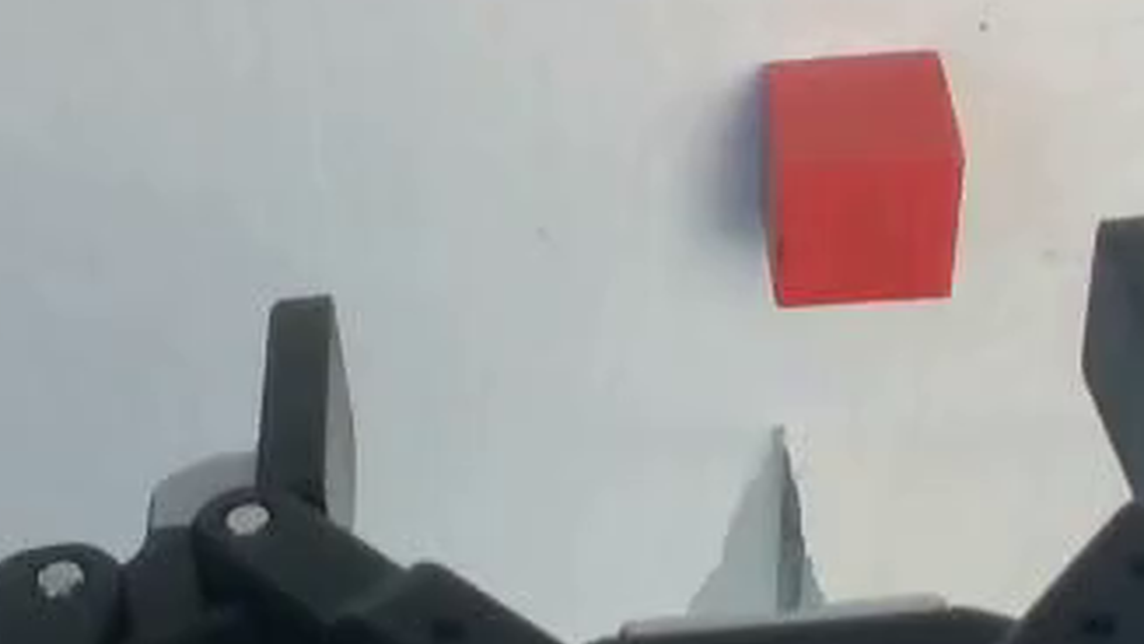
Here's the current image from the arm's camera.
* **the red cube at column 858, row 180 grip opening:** 51 millimetres
